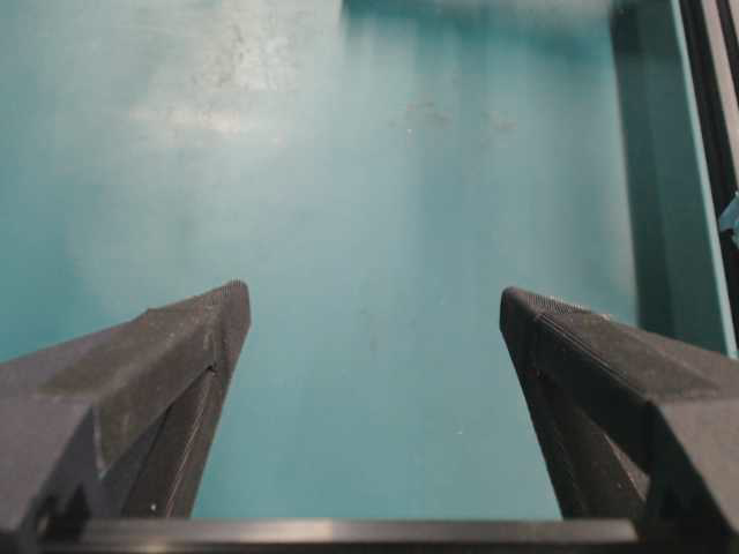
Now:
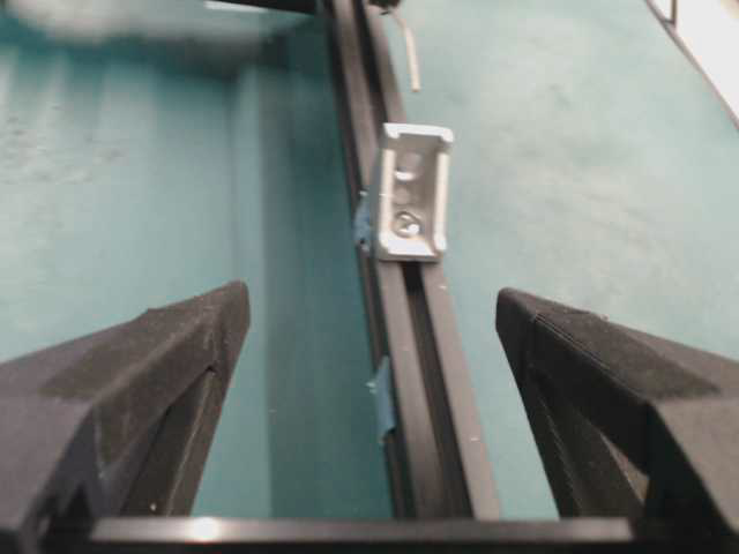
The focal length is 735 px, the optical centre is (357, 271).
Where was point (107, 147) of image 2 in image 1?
[498, 119]
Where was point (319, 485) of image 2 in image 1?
hidden
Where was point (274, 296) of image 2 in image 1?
[639, 261]
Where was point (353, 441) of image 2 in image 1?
hidden
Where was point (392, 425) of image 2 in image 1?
out of view
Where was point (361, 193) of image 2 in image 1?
[735, 193]
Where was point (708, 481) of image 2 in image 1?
on the gripper
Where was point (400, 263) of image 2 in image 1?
out of view
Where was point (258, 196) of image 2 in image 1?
[621, 170]
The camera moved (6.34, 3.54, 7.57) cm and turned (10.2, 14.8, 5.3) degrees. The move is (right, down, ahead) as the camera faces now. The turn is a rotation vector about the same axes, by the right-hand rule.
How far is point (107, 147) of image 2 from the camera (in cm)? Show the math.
Same point in image 1: (498, 119)
Lens distortion: small
Without the rotation = (498, 119) rotated by (-10.2, -14.8, -5.3) degrees = (297, 250)
Parallax in x = 297 − 107 = 190 px
Pixels from centre = 297 − 357 = -60 px
Depth = (focal length × move right − pixels from centre × move ahead) ÷ parallax = (735 × 6.34 − (-60) × 7.57) ÷ 190 = (4659.9 − (-454.2)) ÷ 190 = 5114.1 ÷ 190 = 26.9 cm
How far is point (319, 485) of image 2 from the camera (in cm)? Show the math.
Same point in image 1: hidden, so can't triangulate
Depth ≈ 19.6 cm
